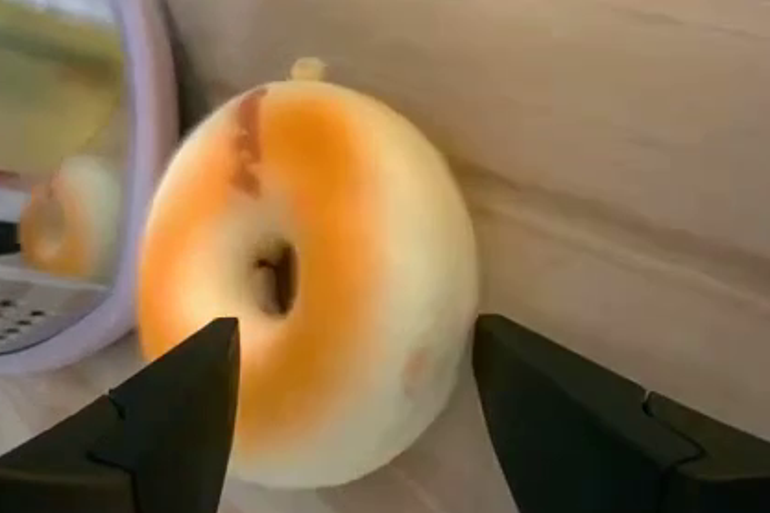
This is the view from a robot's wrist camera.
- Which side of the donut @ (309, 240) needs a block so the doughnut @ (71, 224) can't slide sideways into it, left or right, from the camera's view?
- left
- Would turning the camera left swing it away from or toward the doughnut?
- toward
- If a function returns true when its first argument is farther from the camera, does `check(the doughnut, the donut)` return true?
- yes
